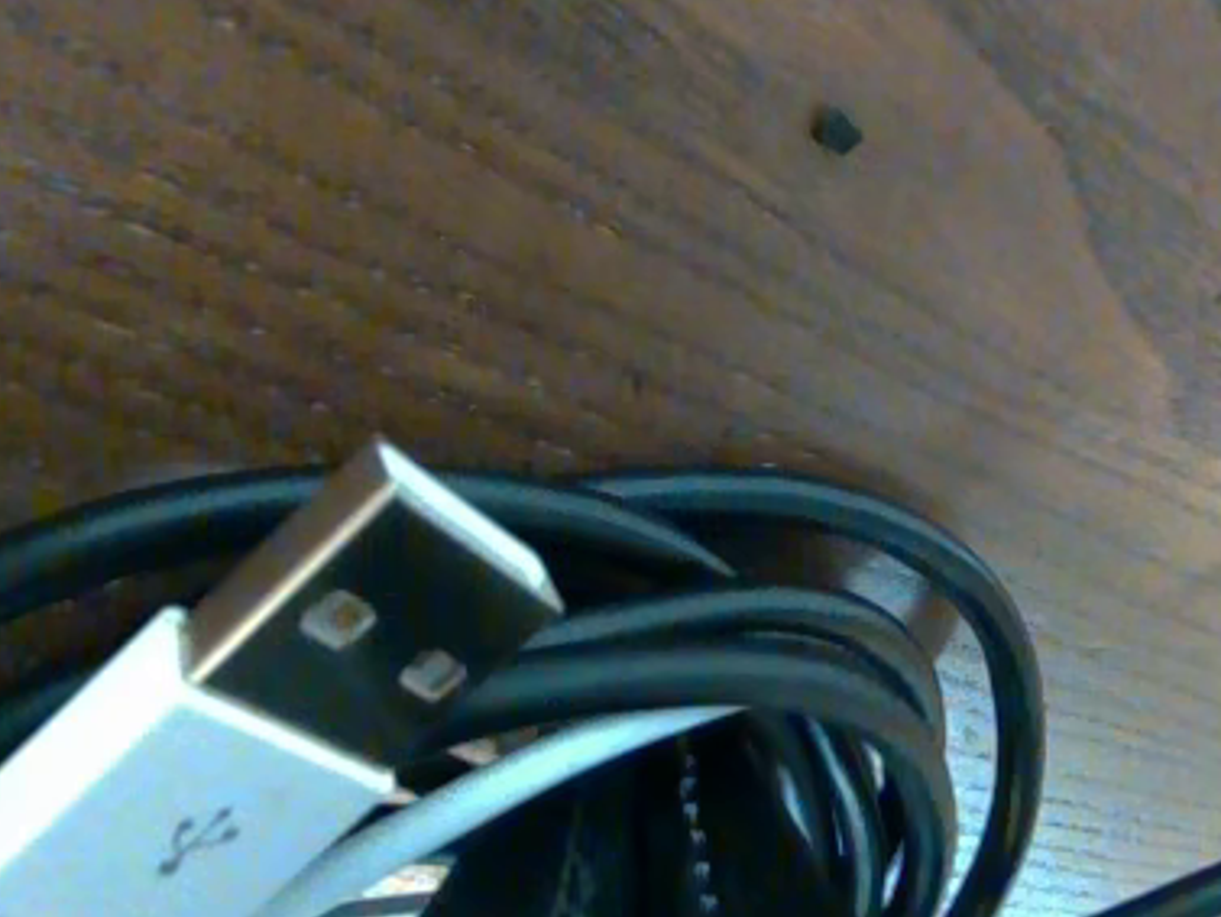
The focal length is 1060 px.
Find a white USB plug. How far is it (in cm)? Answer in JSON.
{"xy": [238, 733], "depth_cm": 5.5}
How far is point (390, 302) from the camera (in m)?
0.067
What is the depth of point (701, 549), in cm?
7.9
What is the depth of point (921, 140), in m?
0.074
